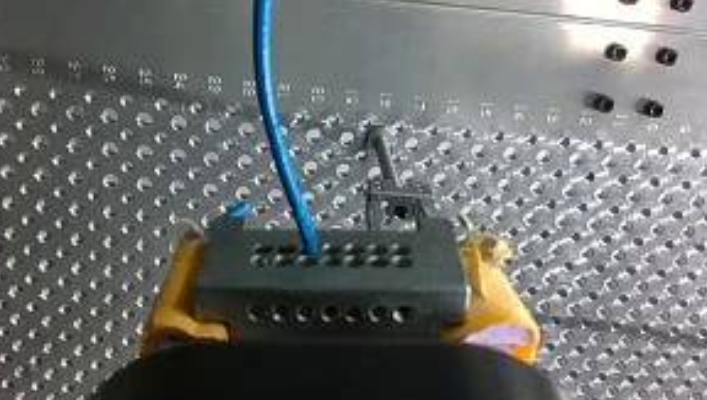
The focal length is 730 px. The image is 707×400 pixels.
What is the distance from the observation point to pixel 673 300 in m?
0.490

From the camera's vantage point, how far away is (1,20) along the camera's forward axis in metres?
0.410

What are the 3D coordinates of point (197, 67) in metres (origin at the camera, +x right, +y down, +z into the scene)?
(-0.090, -0.076, 0.424)

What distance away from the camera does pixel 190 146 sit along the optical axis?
1.441 ft

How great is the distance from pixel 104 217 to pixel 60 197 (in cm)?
2.9

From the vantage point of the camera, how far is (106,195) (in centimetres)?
44.7

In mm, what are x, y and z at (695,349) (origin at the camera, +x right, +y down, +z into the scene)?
(231, 101, 504)

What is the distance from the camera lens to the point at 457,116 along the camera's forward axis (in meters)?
0.441

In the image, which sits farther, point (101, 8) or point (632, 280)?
point (632, 280)

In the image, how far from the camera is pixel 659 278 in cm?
48.4

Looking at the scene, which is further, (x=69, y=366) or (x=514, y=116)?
(x=69, y=366)

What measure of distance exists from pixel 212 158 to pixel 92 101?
0.251ft

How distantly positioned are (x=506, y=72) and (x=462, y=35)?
34 millimetres

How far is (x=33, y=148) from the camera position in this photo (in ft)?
1.428

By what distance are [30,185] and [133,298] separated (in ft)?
0.312

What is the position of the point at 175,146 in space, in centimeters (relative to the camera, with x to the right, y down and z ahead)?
(-10.7, -3.2, 43.9)

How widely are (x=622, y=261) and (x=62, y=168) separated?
35.5 centimetres

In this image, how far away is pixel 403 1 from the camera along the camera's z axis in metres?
0.418

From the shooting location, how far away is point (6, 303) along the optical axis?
1.542 feet

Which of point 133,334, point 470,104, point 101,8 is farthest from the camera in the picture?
point 133,334

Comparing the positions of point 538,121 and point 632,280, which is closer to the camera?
point 538,121

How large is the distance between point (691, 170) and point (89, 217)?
37.1cm

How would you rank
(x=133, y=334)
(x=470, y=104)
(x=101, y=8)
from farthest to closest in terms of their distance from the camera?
(x=133, y=334), (x=470, y=104), (x=101, y=8)
